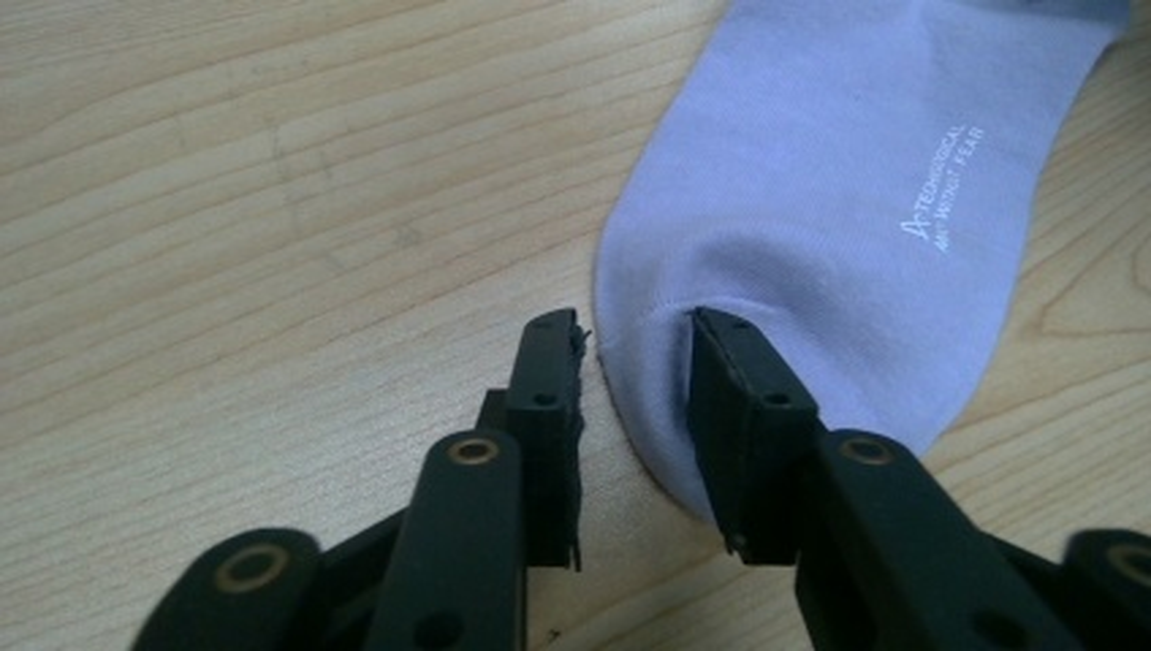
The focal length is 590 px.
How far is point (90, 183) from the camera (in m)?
0.124
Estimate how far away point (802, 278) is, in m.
0.096
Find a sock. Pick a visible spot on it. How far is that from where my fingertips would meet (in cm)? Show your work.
Where the fingertips would meet: at (626, 364), depth ≈ 11.4 cm
Sock: at (845, 177), depth ≈ 13.0 cm
Forward = object depth - fingertip depth = 13.0 - 11.4 = 1.6 cm
Right of the fingertips ≈ 5.0 cm
Down from the fingertips ≈ -4.0 cm
Straight-line distance = sqrt(forward^2 + right^2 + down^2) = sqrt(1.6^2 + 5.0^2 + (-4.0)^2) = 6.6 cm
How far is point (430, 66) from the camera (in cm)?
13.9
